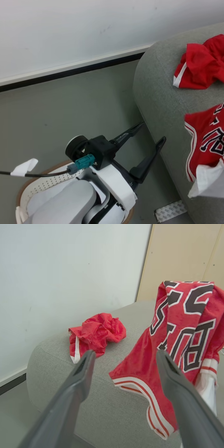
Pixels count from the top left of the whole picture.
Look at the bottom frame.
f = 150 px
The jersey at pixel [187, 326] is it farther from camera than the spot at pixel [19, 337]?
No.
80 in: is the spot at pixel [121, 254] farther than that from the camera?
No.
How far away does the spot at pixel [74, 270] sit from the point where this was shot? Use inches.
Approximately 31.6 in.
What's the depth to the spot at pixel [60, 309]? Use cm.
Approximately 81.3 cm.
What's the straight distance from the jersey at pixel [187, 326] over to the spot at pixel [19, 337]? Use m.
Approximately 0.683 m.
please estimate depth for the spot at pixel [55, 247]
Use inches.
Approximately 26.3 in.
